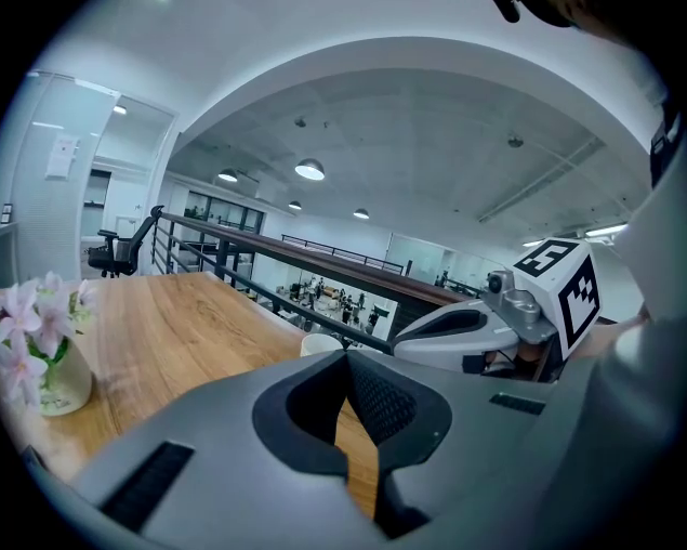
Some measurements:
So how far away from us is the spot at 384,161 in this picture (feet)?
11.8ft
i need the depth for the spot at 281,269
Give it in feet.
20.6ft
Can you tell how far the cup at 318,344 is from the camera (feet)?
1.1ft
